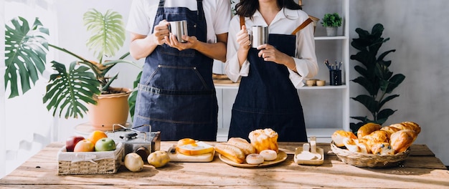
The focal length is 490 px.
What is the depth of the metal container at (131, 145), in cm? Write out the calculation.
Edge pixels: (105, 133), (160, 143)
Real size: about 23.2 cm
Size in pixels = sqrt((160 - 105)^2 + (143 - 133)^2) = 56 px
Distance from the camera = focal length * real size / size in pixels = 490 * 23.2 / 56 = 203.0 cm
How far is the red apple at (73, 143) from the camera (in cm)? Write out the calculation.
Edge pixels: (81, 136), (66, 151)
Real size: about 8.2 cm
Size in pixels = sqrt((81 - 66)^2 + (151 - 136)^2) = 21 px
Distance from the camera = focal length * real size / size in pixels = 490 * 8.2 / 21 = 191.3 cm
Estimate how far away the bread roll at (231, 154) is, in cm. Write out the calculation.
Edge pixels: (215, 145), (245, 160)
Real size: about 13.5 cm
Size in pixels = sqrt((245 - 215)^2 + (160 - 145)^2) = 34 px
Distance from the camera = focal length * real size / size in pixels = 490 * 13.5 / 34 = 194.6 cm
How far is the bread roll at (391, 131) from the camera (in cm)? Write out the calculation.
Edge pixels: (380, 130), (400, 129)
Real size: about 8.2 cm
Size in pixels = sqrt((400 - 380)^2 + (130 - 129)^2) = 20 px
Distance from the camera = focal length * real size / size in pixels = 490 * 8.2 / 20 = 200.9 cm
